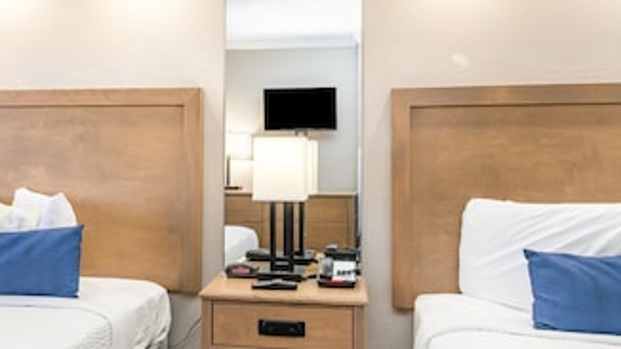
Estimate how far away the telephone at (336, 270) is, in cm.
241.6
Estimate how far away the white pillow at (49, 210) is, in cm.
263.9
